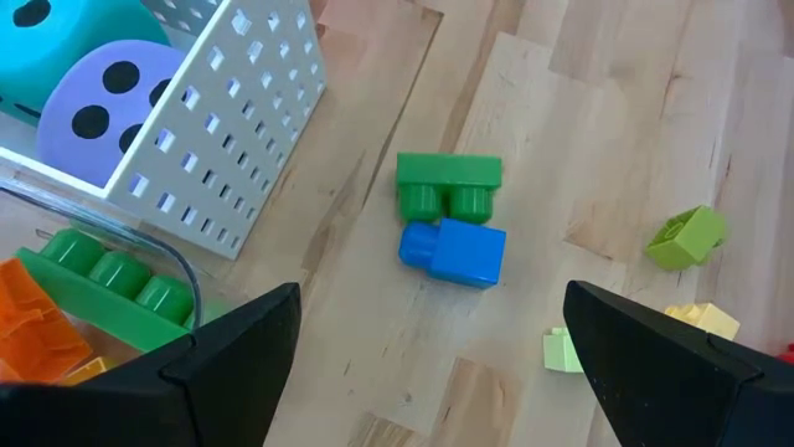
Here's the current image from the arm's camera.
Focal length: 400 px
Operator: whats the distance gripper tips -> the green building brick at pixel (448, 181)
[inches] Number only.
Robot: 5.5
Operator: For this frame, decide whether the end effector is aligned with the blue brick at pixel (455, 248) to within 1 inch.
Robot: No.
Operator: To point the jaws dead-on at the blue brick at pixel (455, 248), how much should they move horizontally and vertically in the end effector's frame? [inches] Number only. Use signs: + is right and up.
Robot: (0.8, -1.4)
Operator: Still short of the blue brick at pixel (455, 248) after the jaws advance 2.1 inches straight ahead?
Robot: Yes.
